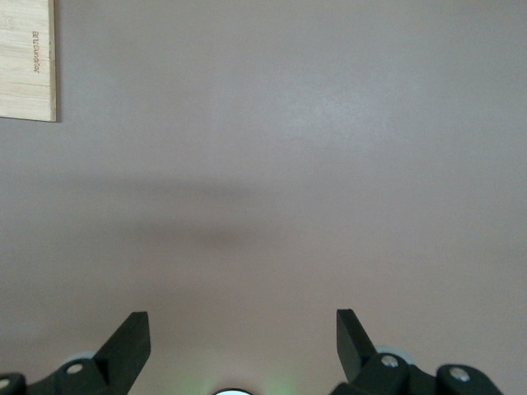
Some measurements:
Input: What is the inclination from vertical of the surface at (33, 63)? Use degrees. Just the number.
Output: 89
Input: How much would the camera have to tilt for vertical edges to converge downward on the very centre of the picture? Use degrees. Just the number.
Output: 10
